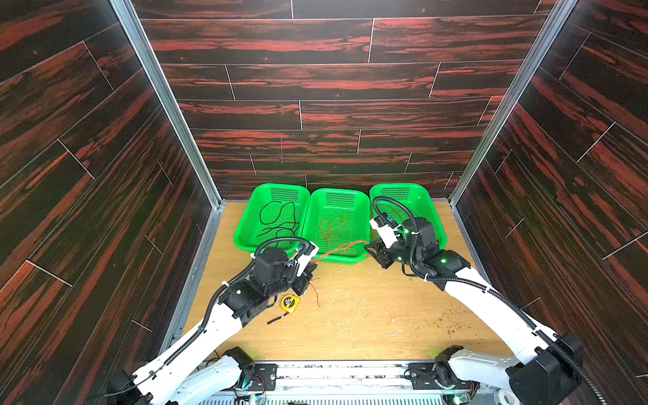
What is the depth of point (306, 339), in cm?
83.6
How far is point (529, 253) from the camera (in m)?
0.795
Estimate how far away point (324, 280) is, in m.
0.961
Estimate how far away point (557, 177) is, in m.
0.700
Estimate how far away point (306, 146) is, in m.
1.002
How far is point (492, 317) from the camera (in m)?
0.465
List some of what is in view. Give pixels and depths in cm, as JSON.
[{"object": "black cable", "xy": [278, 226], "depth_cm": 112.0}, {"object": "yellow tape measure", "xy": [290, 303], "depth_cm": 88.5}]
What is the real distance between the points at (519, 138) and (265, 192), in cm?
100.1
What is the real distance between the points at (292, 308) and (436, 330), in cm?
50.1
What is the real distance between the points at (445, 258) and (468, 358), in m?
0.263
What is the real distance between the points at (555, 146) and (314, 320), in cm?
90.2
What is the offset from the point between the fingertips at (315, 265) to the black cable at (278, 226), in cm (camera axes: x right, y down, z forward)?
-17.8, -11.3, 37.6
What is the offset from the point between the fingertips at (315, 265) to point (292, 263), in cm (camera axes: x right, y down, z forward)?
-5.8, -1.8, -8.0
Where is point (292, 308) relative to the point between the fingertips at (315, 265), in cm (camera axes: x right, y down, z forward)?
-8.5, 17.7, 13.5
